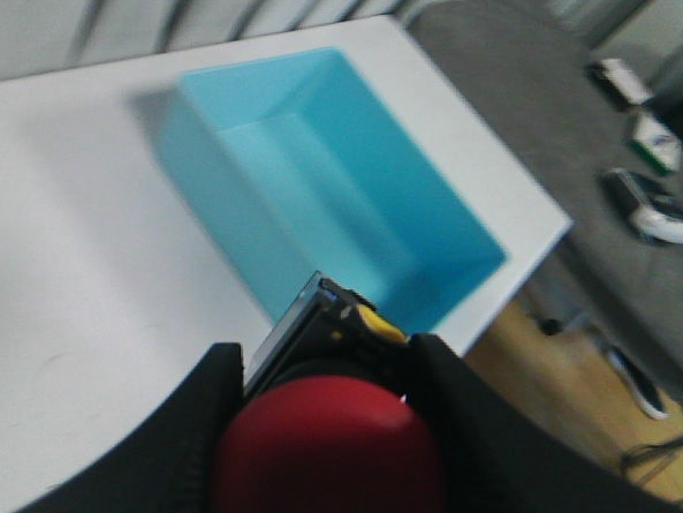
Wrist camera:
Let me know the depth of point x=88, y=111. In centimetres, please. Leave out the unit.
54.3
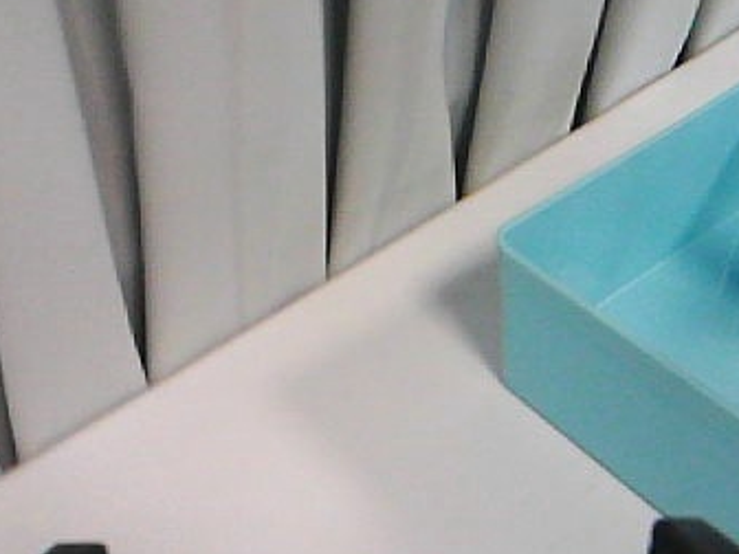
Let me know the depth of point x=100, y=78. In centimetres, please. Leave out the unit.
44.0
